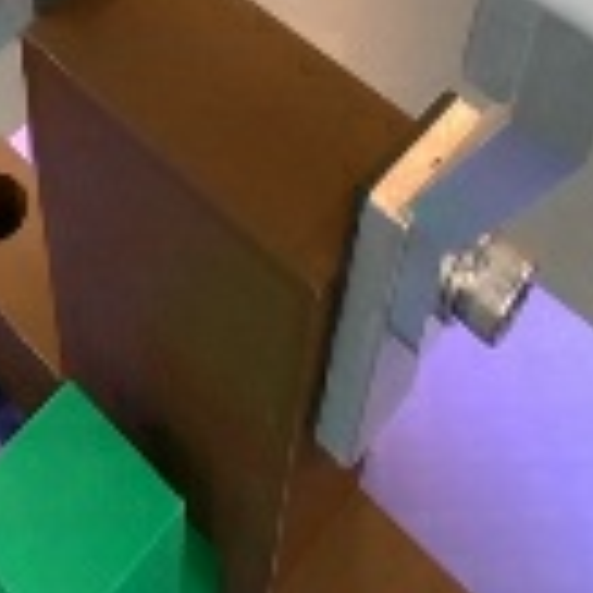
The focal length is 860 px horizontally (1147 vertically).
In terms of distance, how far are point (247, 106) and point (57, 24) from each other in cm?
3.5

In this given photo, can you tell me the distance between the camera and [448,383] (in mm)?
238

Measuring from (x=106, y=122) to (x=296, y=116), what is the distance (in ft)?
0.098

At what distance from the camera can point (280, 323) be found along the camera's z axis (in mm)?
127

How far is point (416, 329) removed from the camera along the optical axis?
4.78 inches

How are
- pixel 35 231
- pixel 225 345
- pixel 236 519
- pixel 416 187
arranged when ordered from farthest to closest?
pixel 35 231 > pixel 236 519 > pixel 225 345 > pixel 416 187

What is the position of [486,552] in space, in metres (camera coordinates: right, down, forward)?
(0.046, 0.047, 0.213)

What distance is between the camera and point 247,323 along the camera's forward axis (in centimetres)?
13.3

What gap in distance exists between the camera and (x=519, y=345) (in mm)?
248

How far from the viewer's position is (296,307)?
0.123 m

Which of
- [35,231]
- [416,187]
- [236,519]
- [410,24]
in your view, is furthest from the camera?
[410,24]

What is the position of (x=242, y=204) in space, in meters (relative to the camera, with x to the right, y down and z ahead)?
(-0.008, -0.010, 0.126)

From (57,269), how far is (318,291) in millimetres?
73

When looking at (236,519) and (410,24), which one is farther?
(410,24)

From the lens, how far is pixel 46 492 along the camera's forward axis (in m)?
0.141

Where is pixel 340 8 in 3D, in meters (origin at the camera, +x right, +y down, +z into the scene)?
(0.018, -0.098, 0.412)

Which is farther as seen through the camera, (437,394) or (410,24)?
(410,24)

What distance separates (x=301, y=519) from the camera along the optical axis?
0.549ft

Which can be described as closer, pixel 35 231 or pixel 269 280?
pixel 269 280

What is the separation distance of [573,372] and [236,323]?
0.139m

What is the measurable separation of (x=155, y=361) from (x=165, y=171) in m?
0.038

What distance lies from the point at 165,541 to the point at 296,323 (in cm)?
4.0

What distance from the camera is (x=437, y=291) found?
11.6 centimetres
